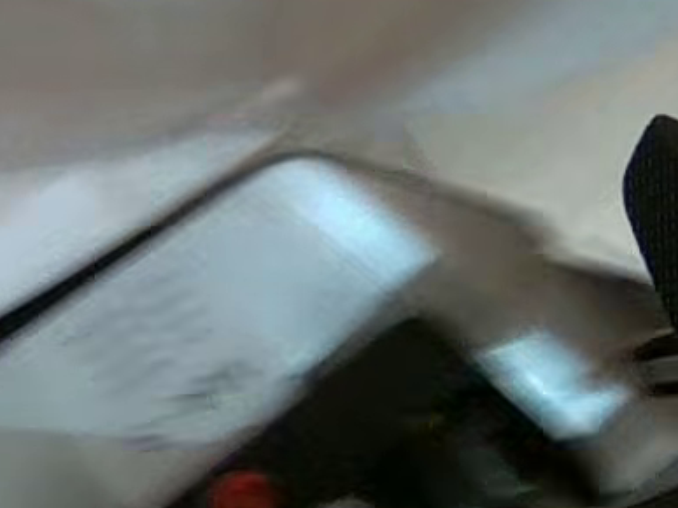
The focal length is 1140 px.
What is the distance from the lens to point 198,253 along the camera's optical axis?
0.527 meters

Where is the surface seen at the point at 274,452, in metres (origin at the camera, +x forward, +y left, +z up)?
(0.539, 0.031, -0.092)

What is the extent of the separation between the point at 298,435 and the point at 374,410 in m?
0.041

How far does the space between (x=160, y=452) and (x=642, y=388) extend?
22.6cm

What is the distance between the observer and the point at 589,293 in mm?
617

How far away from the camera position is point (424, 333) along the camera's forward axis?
0.581m

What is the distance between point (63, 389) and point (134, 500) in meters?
0.059

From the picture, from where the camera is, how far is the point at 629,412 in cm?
57.0

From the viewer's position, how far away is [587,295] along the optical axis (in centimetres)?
61.5

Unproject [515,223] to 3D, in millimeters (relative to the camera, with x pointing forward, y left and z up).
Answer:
(617, -88, 17)

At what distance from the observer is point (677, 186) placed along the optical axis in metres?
0.120

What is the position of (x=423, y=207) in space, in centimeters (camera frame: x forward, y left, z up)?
(58.6, -4.0, 2.4)

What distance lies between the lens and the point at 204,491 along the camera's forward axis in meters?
0.522

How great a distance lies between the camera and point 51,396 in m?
0.494

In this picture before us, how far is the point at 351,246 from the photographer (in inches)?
22.22
